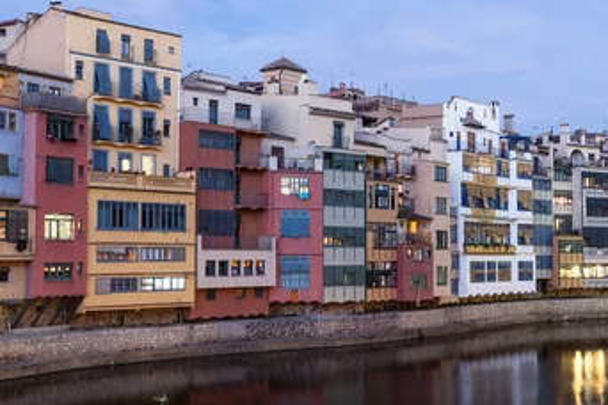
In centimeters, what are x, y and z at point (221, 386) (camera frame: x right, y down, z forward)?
(-425, 946, 4327)

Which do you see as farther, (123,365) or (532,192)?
(532,192)

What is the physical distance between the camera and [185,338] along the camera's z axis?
50.2 m

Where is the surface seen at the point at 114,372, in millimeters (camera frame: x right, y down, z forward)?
(-10161, 9114, 45123)

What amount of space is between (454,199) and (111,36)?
3311 cm

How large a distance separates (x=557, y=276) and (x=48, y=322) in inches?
1986

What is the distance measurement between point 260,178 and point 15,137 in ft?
59.7

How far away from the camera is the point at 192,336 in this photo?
50559mm

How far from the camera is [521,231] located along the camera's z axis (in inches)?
3030

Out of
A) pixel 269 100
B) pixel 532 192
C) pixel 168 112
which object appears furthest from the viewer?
pixel 532 192

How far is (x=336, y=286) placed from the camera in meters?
58.9

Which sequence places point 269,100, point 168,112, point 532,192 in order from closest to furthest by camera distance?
point 168,112 → point 269,100 → point 532,192

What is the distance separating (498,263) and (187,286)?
3264 centimetres

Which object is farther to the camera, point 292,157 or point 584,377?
point 292,157

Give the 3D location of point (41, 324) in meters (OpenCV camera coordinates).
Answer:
(-14.65, 6.81, 46.95)

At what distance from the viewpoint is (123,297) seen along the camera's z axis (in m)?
49.4

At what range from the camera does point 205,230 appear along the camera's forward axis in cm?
5443

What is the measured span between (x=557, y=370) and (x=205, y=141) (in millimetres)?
26314

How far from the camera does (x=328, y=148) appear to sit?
197 feet

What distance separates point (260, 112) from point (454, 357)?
890 inches

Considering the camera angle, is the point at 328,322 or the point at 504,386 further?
the point at 328,322

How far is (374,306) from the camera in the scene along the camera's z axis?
63646mm

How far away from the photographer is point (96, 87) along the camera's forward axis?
1993 inches
